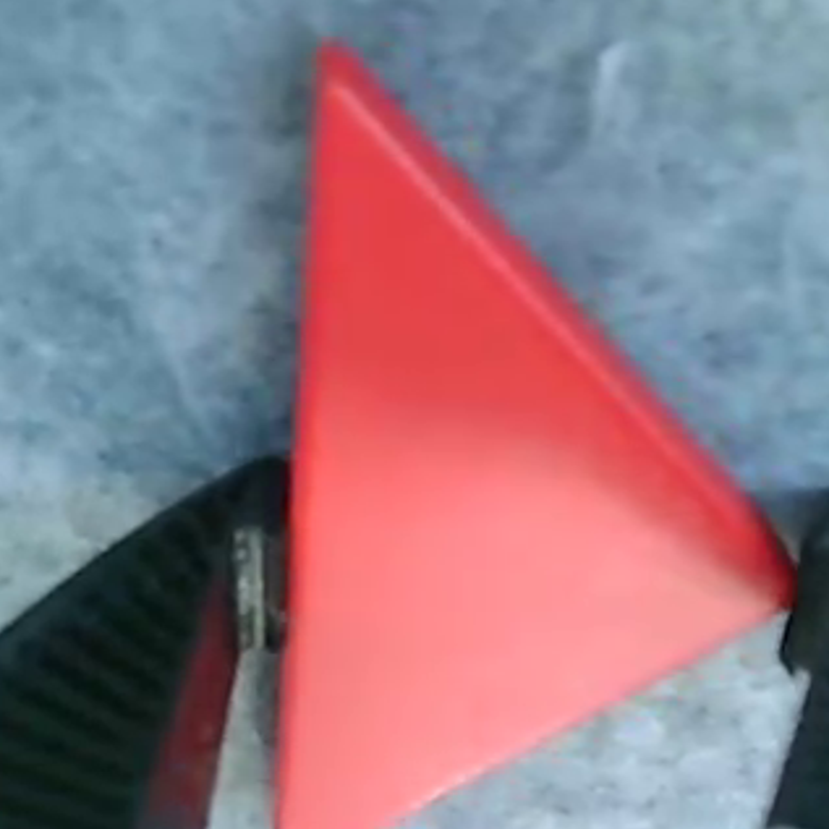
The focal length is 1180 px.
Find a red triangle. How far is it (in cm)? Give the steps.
Pixel: (519, 545)
Opposite edges: (296, 459), (732, 483)
Apparent size = sqrt((732 - 296)^2 + (483 - 459)^2) = 437 px
Physical size: about 4.0 cm
Depth = focal length * physical size / apparent size = 1180 * 4.0 / 437 = 10.8 cm
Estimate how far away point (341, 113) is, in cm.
9.0
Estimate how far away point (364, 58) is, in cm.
9.6
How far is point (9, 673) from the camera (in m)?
0.09
